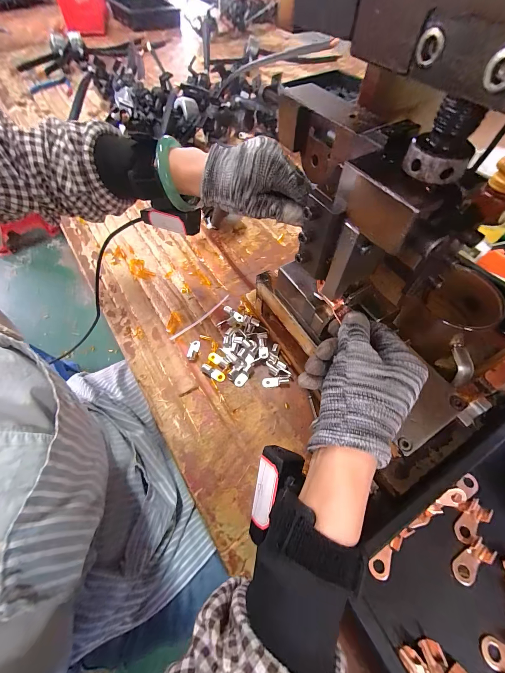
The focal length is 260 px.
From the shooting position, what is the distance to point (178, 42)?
3.564 feet

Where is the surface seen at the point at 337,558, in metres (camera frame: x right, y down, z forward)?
(0.046, 0.119, 0.142)

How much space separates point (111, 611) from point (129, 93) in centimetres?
99.5

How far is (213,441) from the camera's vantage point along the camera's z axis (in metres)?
0.306

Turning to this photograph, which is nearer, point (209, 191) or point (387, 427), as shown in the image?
point (387, 427)

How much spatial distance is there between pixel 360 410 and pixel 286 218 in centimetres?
19.0

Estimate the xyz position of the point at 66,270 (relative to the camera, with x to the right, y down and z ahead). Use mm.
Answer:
(-1020, -360, 1454)

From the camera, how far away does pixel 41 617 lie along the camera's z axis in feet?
0.533

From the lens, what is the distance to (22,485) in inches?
6.76

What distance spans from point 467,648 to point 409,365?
248mm

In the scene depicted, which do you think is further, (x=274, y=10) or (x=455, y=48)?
(x=274, y=10)

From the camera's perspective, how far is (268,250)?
1.544 feet

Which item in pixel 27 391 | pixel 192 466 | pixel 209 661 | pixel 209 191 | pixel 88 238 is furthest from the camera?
pixel 88 238

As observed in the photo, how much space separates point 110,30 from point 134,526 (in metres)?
1.875

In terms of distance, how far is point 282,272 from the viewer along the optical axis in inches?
10.82

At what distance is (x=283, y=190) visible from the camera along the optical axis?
0.250 m

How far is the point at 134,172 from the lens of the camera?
0.265 m

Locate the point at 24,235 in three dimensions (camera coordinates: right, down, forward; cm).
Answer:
(-124.7, -54.9, 144.5)

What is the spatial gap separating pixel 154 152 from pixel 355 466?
0.322 metres

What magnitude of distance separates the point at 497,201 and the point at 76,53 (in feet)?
4.250

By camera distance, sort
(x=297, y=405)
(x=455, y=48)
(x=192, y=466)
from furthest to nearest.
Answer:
(x=297, y=405) > (x=192, y=466) > (x=455, y=48)

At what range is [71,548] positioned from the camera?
0.188 m

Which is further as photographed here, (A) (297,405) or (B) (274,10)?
(B) (274,10)
